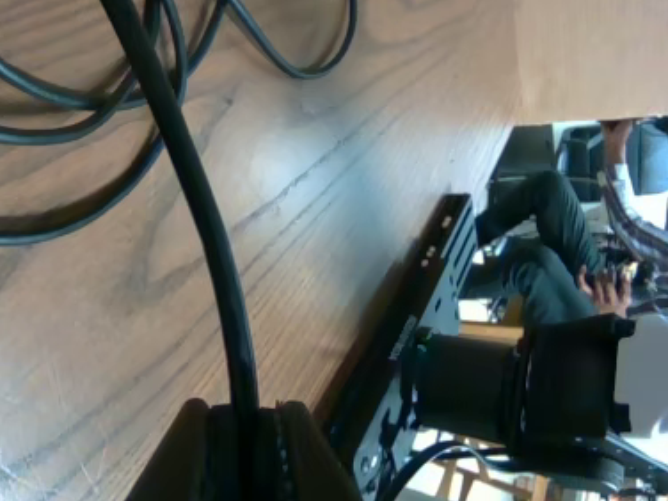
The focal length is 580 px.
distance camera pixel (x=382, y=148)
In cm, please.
41.6cm
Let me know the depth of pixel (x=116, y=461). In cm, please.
20.6cm
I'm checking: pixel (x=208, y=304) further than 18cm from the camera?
Yes
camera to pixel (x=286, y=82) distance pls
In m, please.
0.299m
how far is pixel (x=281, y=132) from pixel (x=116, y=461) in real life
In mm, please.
174mm
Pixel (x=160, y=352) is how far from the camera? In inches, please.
8.8in
